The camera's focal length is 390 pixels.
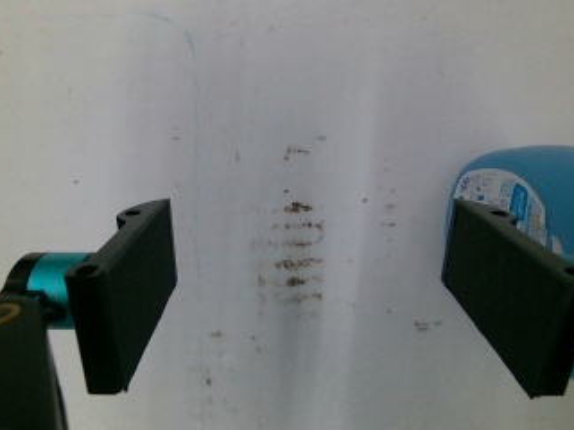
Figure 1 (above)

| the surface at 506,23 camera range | 8.6 inches |
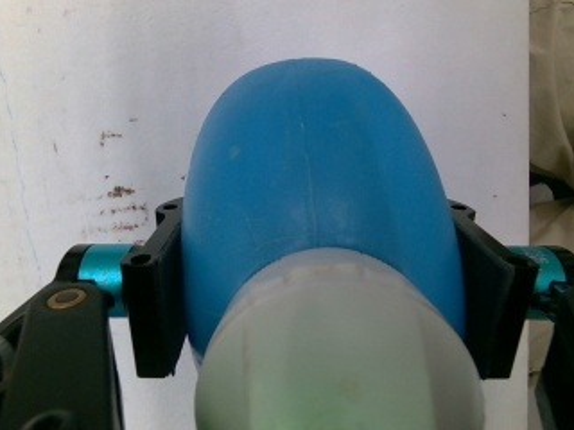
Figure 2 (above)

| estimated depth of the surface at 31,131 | 8.9 inches |
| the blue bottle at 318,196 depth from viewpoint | 3.1 inches |
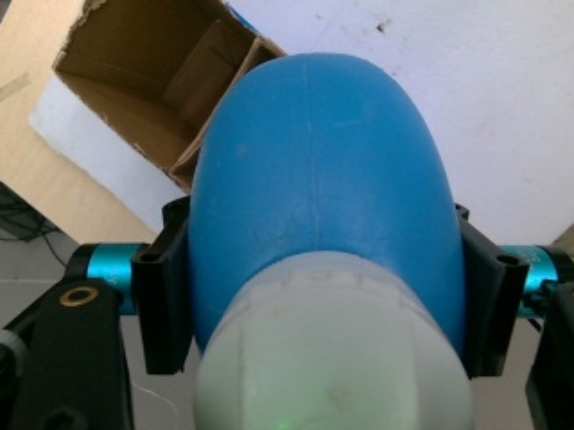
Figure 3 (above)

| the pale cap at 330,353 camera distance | 2.0 inches |
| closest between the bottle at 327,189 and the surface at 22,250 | the bottle at 327,189 |
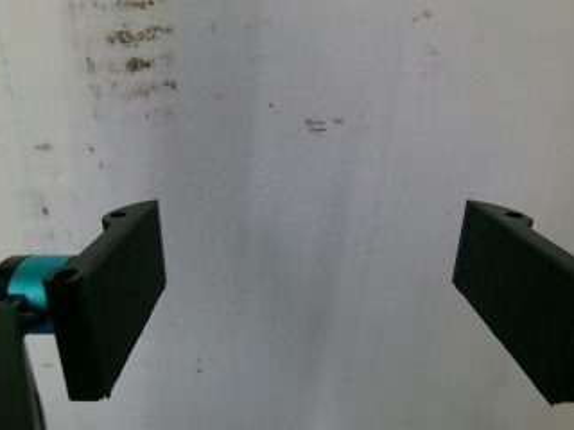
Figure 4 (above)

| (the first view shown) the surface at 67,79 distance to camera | 9.3 inches |
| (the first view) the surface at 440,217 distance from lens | 9.0 inches |
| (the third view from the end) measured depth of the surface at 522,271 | 3.0 inches |
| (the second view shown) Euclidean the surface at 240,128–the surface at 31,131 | 7.9 inches |
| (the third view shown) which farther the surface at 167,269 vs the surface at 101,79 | the surface at 101,79 |
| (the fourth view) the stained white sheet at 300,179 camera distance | 6.9 inches |
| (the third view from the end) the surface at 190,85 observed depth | 8.6 inches |
